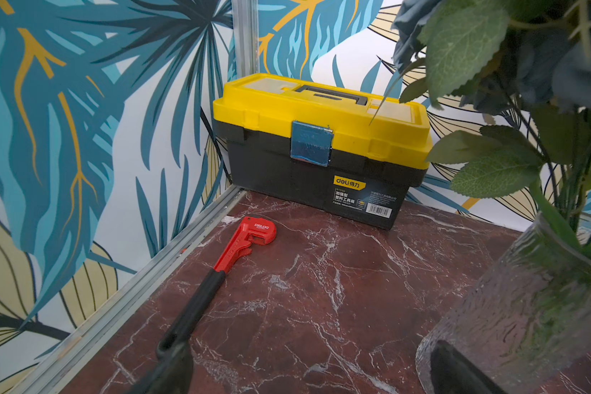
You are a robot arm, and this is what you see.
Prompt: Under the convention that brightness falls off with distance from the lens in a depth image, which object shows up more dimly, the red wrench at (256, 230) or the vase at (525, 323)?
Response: The red wrench.

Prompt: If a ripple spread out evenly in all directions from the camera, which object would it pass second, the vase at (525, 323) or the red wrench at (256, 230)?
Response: The red wrench.

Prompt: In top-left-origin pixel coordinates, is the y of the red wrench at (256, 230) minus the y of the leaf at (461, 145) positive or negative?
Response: Positive.

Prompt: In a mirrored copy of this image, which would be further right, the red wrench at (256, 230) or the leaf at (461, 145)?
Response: The red wrench.

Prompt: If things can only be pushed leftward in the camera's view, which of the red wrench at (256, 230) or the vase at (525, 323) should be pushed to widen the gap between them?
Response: The red wrench.

